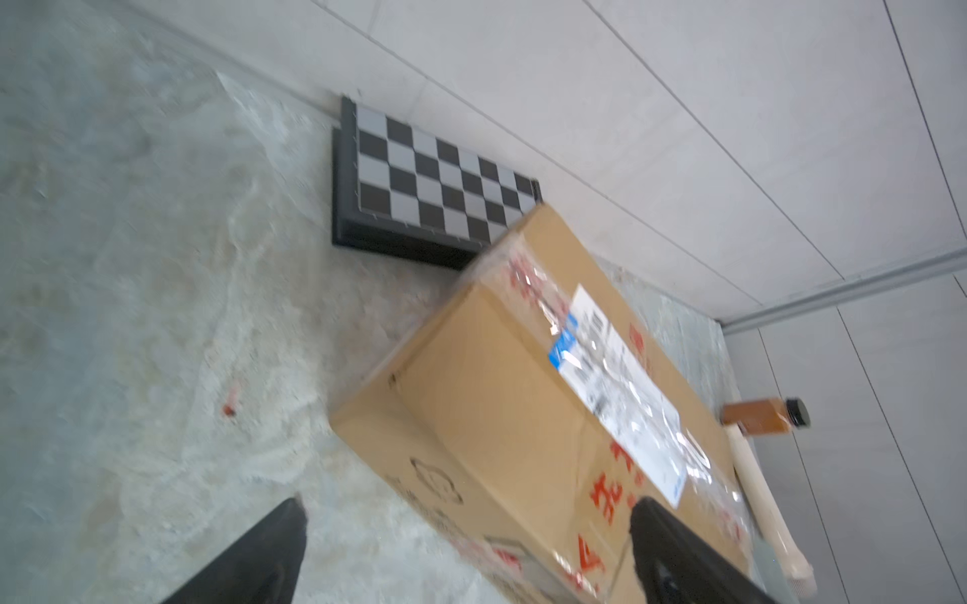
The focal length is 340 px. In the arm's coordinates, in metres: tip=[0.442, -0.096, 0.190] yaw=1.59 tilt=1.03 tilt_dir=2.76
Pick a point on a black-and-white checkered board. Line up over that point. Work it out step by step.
Black-and-white checkered board: pixel (434, 177)
Where the gripper would land: (318, 505)
Error right in the image ≈ 0.053 m
Error up in the image ≈ 0.273 m
Image right, in the arm's axes = (cos(yaw), sin(yaw)) = (cos(1.59), sin(1.59)) = (-0.019, 1.000)
Image up, in the arm's axes = (-sin(yaw), cos(yaw)) = (-1.000, -0.019)
Move = error right * image right + error up * image up = 0.053 * (-0.019, 1.000) + 0.273 * (-1.000, -0.019) = (-0.274, 0.048) m
Goal = tip + move = (0.442, -0.096) + (-0.274, 0.048) = (0.168, -0.048) m
Distance to move = sqrt((-0.274)^2 + 0.048^2) = 0.278 m
Lined up before moving (within 0.02 m)? 0.278 >= 0.02, so no
